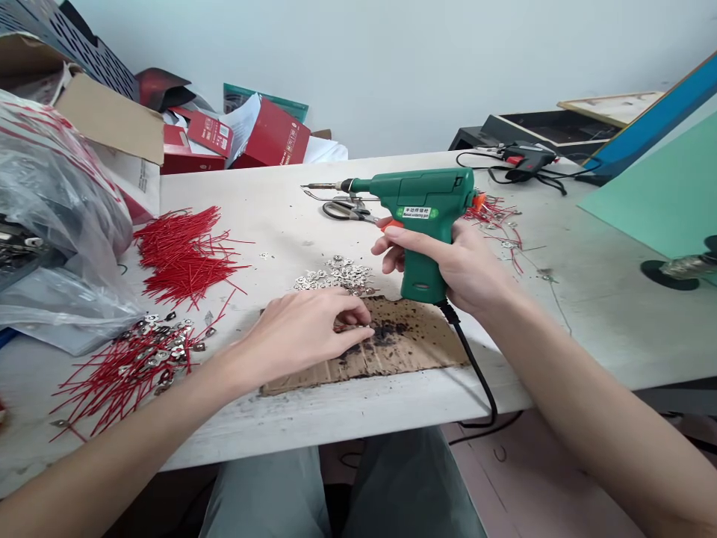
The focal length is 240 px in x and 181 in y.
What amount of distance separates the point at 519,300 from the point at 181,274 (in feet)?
1.178

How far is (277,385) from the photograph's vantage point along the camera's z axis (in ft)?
0.714

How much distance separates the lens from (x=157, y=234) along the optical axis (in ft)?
0.996

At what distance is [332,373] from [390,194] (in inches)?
9.22

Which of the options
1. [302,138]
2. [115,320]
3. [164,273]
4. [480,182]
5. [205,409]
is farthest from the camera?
[302,138]

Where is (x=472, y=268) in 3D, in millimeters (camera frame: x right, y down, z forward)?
(83, -1, 196)

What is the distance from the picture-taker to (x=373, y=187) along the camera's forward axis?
0.784 feet

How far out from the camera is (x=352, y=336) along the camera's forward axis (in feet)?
0.723

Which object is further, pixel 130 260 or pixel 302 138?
pixel 302 138

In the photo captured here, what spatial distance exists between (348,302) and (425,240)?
98mm

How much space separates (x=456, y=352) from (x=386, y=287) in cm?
11.6

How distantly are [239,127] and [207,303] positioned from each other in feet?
3.384

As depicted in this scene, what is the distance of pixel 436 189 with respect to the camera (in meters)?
0.211

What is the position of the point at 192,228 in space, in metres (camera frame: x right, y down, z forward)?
(-0.259, -0.084, 0.337)

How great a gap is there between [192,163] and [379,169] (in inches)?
26.95

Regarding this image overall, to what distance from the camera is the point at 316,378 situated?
0.227 metres

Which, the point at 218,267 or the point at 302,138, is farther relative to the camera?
the point at 302,138

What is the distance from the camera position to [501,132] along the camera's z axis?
2.893 feet

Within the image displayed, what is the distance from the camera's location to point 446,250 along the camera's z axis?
0.197 metres

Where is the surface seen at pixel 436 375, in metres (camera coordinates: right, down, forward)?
(0.075, 0.140, 0.252)

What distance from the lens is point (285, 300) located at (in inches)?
8.54

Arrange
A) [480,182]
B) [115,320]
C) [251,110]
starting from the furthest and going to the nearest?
[251,110], [480,182], [115,320]

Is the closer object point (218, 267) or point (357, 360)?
point (357, 360)
